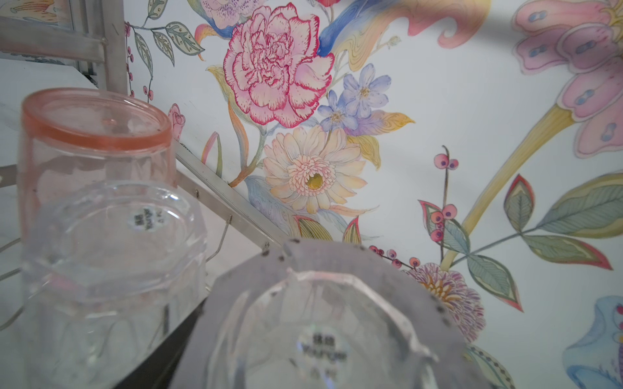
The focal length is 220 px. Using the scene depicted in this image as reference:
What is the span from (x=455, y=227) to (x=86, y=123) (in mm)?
281

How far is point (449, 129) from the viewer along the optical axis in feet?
0.644

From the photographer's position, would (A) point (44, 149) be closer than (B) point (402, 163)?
Yes

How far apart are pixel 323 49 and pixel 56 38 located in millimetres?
204

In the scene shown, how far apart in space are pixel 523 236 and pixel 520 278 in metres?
0.038

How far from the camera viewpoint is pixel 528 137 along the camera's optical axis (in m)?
0.172

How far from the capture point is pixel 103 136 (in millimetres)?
102

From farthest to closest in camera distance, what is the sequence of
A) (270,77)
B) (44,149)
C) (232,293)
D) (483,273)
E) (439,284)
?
(270,77), (439,284), (483,273), (44,149), (232,293)

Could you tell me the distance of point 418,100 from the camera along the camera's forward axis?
202mm

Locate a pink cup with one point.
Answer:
(94, 135)

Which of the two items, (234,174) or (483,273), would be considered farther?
(234,174)

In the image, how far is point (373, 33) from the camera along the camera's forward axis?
0.207 m

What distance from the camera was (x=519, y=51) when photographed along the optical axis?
16.2 cm

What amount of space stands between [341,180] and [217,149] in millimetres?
206

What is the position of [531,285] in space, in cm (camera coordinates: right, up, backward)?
(20.3, -8.4, -19.3)

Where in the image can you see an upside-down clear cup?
(320, 336)

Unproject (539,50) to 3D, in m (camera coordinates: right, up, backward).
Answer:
(0.171, 0.090, -0.157)

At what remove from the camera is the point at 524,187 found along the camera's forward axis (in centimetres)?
18.1

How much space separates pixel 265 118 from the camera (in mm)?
290
